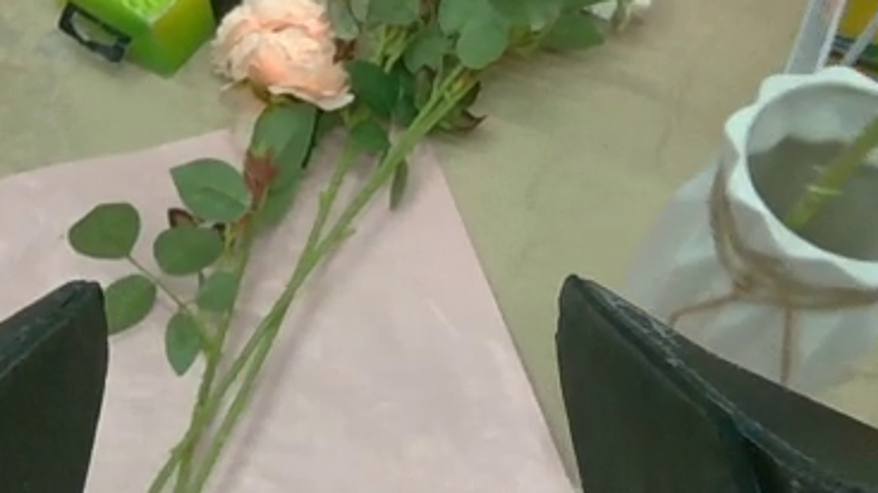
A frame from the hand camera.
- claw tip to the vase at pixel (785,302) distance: 181 mm.
